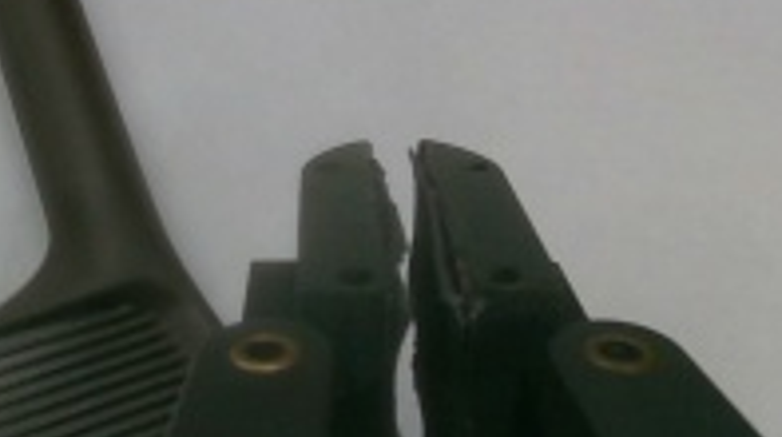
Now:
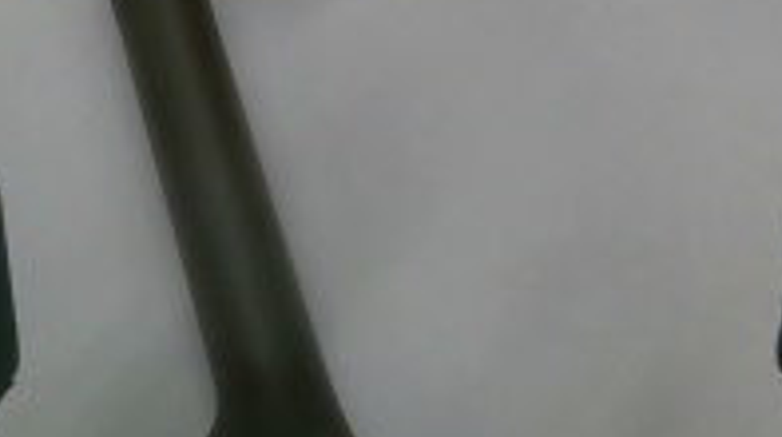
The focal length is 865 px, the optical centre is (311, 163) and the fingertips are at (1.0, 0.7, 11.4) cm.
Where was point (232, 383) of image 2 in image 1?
[61, 215]
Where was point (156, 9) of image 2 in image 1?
out of view
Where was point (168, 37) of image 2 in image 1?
out of view
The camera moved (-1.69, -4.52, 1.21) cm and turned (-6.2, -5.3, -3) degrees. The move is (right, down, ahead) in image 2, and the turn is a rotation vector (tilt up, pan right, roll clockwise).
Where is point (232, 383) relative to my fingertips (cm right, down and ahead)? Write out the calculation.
Match in image 1: (61, 215)
Lens distortion: small
With the camera's turn undone = (61, 215) rotated by (6.2, 5.3, 3) degrees = (146, 110)
Parallax in y = 110 - 383 = -273 px
Pixels from centre = 110 - 163 = -53 px
Depth = (focal length × move down - pixels from centre × move ahead) / parallax = (865 × (-4.52) - (-53) × 1.21) / (-273) = (-3909.8 - (-64.13)) / (-273) = -3845.67 / (-273) = 14.1 cm
Right of the camera = (x - centre x) × depth / focal length = (232 - 311) × 14.1 / 865 = -1.3 cm
Down from the camera = (y - centre y) × depth / focal length = (383 - 163) × 14.1 / 865 = 3.6 cm
Offset = (right, down, depth) - fingertips = (-1.3, 3.6, 14.1) - (1.0, 0.7, 11.4) = (-2.3, 2.9, 2.7) cm
Would closing now pinch that exact spot? no
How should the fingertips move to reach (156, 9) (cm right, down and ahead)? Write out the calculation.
Match in image 1: out of view, so can't triangulate
Depth by eye ≈ 16.4 cm
Right of the camera = (x - centre x) × depth / focal length = (156 - 311) × 16.4 / 865 = -2.9 cm
Down from the camera = (y - centre y) × depth / focal length = (9 - 163) × 16.4 / 865 = -2.9 cm
Offset = (right, down, depth) - fingertips = (-2.9, -2.9, 16.4) - (1.0, 0.7, 11.4) = (-3.9, -3.6, 5.0) cm
Would closing now pinch that exact spot? no
